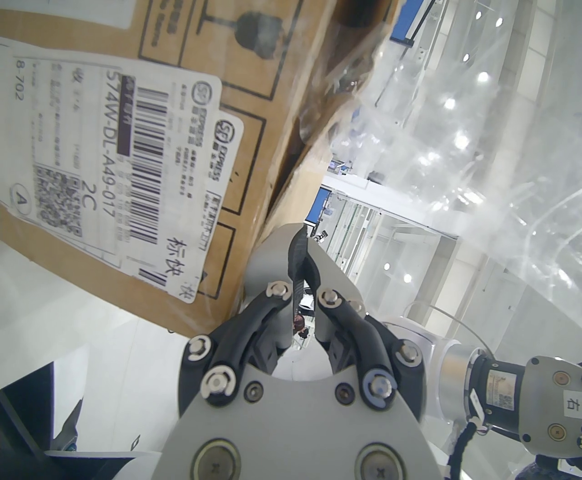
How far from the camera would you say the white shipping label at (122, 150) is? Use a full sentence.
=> Relative to the camera, the white shipping label at (122, 150) sits at a depth of 8.7 cm.
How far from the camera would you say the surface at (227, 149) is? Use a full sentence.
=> Relative to the camera, the surface at (227, 149) sits at a depth of 8.1 cm.
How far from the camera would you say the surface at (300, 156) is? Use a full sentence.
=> Relative to the camera, the surface at (300, 156) sits at a depth of 9.2 cm.
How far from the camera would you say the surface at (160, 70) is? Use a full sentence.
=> Relative to the camera, the surface at (160, 70) sits at a depth of 7.5 cm.
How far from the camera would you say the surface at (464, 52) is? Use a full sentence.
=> Relative to the camera, the surface at (464, 52) sits at a depth of 396.3 cm.
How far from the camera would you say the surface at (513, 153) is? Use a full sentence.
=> Relative to the camera, the surface at (513, 153) sits at a depth of 378.8 cm.
